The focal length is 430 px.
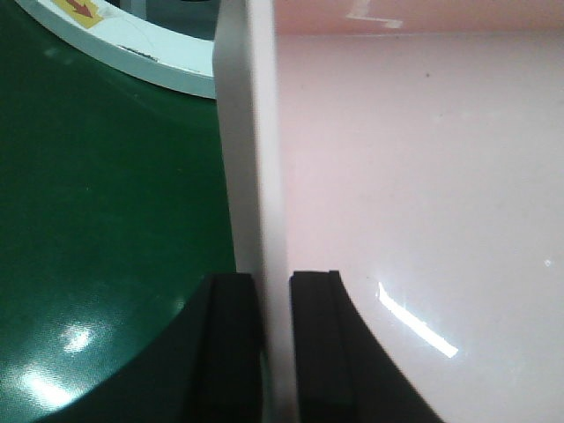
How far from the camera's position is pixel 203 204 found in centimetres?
37.1

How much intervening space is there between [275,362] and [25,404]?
0.281 m

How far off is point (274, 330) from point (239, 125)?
62 millimetres

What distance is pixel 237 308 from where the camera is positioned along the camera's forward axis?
0.312 ft

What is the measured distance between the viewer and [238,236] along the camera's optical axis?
0.165 metres

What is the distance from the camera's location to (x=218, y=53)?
6.59 inches

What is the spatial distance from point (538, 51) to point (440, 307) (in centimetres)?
13.4

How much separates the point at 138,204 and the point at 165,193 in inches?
0.92

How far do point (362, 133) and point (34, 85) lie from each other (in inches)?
12.69

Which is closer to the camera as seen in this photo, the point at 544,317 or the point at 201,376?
the point at 201,376

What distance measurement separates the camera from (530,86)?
0.208 metres

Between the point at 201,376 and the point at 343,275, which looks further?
the point at 343,275

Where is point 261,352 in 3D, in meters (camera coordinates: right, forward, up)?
(-0.002, 0.087, -0.032)

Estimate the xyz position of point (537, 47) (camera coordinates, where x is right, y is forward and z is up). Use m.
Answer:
(0.130, 0.213, 0.072)

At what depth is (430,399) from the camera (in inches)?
7.65

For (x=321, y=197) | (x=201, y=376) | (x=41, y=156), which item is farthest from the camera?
(x=41, y=156)

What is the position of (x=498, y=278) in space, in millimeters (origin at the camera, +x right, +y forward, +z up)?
(107, 205, -39)

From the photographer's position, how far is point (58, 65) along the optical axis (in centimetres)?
39.8

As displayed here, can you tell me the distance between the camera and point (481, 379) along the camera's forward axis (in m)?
0.201

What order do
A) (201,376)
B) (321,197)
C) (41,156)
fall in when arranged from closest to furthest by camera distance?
(201,376), (321,197), (41,156)

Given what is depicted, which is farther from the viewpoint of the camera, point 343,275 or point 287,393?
point 343,275

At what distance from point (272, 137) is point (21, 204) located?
312mm

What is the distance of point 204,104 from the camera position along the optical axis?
410mm
